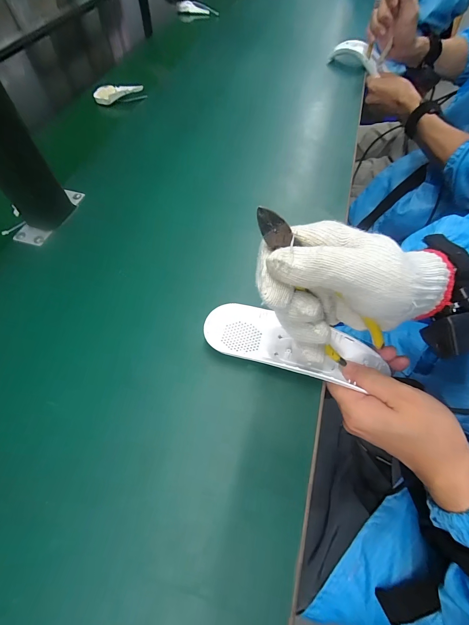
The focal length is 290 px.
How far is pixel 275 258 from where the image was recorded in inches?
7.60

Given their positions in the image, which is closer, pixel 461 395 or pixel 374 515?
pixel 461 395

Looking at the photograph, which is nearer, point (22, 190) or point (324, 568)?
point (22, 190)

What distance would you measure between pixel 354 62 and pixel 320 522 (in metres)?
0.861

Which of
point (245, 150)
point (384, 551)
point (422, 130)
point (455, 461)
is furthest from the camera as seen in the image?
point (245, 150)

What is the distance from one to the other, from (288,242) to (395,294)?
0.079 metres

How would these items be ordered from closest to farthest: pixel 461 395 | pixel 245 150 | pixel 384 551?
pixel 461 395 < pixel 384 551 < pixel 245 150

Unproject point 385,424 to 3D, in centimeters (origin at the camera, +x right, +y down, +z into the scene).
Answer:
(12.0, 8.9, 22.8)

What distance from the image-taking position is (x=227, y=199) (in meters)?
0.797

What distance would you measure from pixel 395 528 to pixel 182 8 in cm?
127.5

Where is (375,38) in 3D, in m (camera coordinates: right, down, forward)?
(0.283, -0.550, 0.579)

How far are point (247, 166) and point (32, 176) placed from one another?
0.584 m

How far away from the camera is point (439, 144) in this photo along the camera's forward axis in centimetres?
55.1

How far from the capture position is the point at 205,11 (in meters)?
0.821

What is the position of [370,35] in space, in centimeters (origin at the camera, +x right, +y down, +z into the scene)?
(27.3, -55.5, 57.8)

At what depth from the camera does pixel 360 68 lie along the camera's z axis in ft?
2.048

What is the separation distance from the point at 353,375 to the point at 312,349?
0.178 feet

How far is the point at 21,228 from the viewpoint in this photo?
14.15 inches

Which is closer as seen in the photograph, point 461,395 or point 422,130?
point 461,395

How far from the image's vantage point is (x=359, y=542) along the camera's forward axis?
1.145 feet

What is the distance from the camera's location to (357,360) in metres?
0.277

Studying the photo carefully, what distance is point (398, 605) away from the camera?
0.320m
